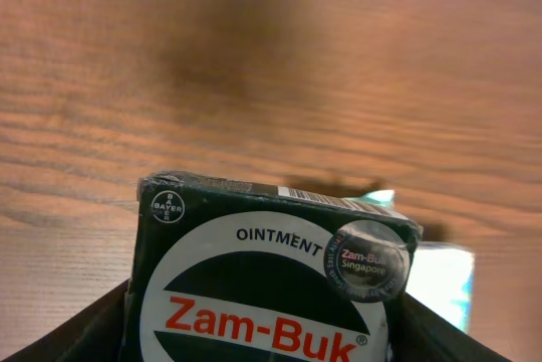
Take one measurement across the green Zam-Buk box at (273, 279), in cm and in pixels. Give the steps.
True size ≈ 6.0 cm
Edge pixels: (134, 264), (400, 294)
Apparent size = sqrt((400 - 134)^2 + (294 - 264)^2) = 268 px
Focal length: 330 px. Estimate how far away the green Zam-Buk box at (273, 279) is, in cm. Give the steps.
Distance = focal length * true size / apparent size = 330 * 6.0 / 268 = 7.4 cm
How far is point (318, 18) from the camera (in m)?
0.228
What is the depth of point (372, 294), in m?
0.073
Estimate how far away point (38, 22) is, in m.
0.193
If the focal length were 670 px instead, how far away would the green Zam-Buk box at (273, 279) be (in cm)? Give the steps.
Distance = focal length * true size / apparent size = 670 * 6.0 / 268 = 15.0 cm
